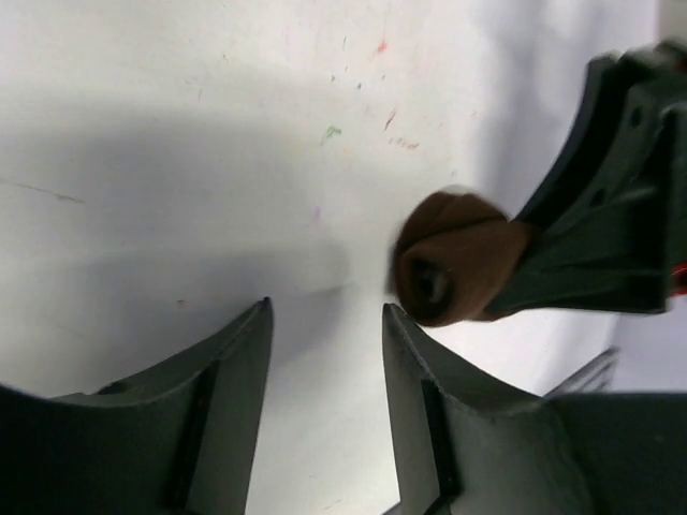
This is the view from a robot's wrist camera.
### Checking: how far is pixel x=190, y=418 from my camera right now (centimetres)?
Around 7.2 centimetres.

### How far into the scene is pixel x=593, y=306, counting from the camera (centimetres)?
Around 20.1 centimetres.

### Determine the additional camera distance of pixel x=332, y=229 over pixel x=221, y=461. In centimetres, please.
Around 7.5 centimetres.

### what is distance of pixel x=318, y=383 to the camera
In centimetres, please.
Around 18.3 centimetres.

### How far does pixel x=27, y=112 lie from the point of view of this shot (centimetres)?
Around 9.3 centimetres.

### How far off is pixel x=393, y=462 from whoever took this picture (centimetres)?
Around 24.5 centimetres.

